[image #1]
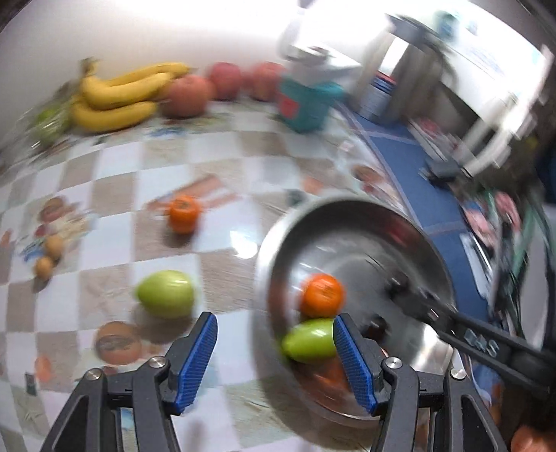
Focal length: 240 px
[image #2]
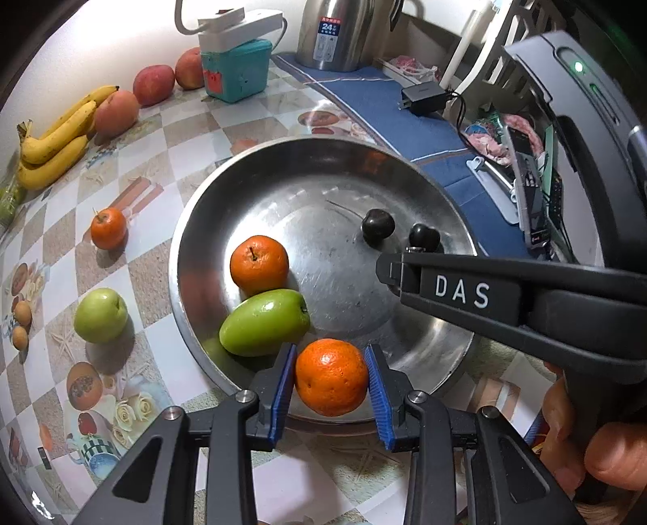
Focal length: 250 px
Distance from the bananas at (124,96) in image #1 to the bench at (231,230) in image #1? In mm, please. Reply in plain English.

Roughly 279 millimeters in a straight line.

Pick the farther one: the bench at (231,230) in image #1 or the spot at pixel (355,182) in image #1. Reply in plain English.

That would be the spot at pixel (355,182) in image #1.

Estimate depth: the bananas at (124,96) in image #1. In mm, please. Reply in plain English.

Approximately 261 millimeters.

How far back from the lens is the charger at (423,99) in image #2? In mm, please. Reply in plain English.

It's about 284 millimeters away.

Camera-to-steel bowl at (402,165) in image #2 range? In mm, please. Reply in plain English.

Its depth is about 208 millimeters.

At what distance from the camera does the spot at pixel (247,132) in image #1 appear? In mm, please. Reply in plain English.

The spot at pixel (247,132) in image #1 sits about 328 millimeters away.

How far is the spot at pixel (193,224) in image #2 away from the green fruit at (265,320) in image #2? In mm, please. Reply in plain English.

Somewhere around 89 millimeters.

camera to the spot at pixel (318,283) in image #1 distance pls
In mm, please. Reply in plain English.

It's 192 millimeters away.

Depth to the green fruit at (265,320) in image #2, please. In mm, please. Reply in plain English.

About 135 millimeters.

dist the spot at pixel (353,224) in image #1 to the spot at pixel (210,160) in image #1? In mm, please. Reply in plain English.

Roughly 192 millimeters.

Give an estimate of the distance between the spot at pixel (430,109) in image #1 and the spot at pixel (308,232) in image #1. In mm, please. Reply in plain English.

I'd say 672 millimeters.

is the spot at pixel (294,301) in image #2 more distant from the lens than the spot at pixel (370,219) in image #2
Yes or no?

no

